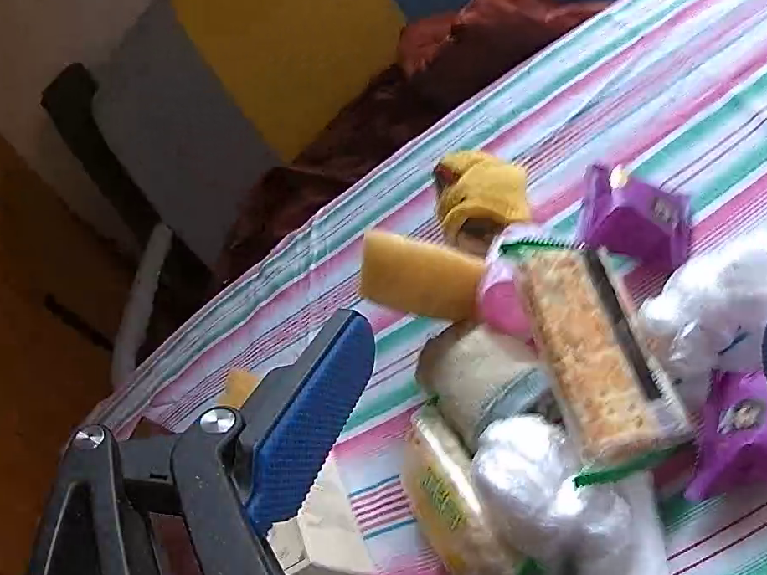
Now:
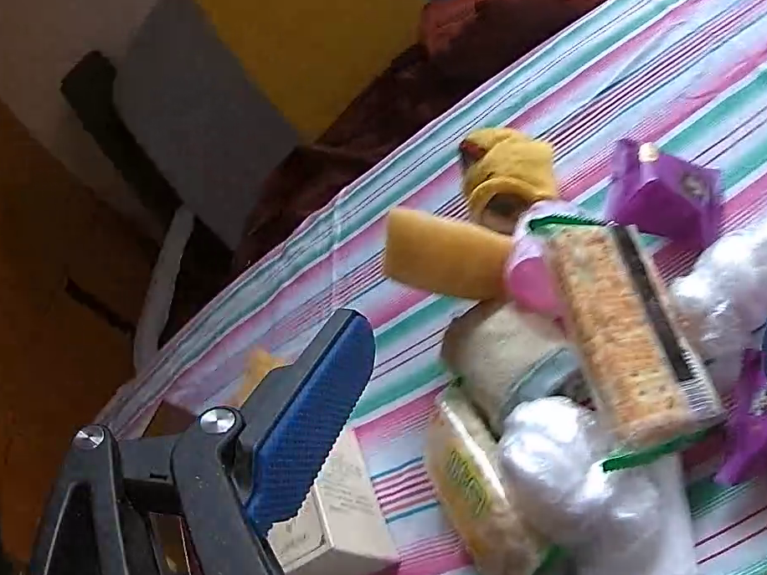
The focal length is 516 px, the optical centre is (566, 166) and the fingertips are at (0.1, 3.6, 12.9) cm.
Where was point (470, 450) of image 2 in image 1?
[445, 468]
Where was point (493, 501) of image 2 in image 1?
[468, 518]
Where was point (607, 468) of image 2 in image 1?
[578, 484]
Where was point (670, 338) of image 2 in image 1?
[639, 358]
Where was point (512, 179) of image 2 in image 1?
[485, 203]
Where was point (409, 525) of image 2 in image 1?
[386, 541]
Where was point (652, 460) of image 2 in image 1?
[622, 477]
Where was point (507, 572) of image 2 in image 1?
out of view
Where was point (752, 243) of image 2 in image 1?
[719, 266]
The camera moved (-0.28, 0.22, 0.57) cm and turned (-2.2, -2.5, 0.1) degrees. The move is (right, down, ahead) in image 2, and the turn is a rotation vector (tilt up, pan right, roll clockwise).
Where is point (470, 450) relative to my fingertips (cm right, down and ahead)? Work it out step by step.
Match in image 1: (445, 468)
Lens distortion: too large to triangulate
Depth ≈ 19.8 cm
Right of the camera ≈ -4.2 cm
Down from the camera ≈ 12.4 cm
Offset = (right, down, depth) - fingertips = (-4.2, 12.4, 19.8) - (0.1, 3.6, 12.9) = (-4.3, 8.8, 6.9) cm
Would the fingertips close on that exact spot? no
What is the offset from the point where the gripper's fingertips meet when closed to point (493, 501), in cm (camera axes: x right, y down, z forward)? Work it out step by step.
Match in image 1: (468, 518)
Lens distortion: too large to triangulate
Depth ≈ 17.6 cm
Right of the camera ≈ -3.0 cm
Down from the camera ≈ 13.7 cm
Offset = (right, down, depth) - fingertips = (-3.0, 13.7, 17.6) - (0.1, 3.6, 12.9) = (-3.1, 10.1, 4.7) cm
Would the fingertips close on that exact spot? no
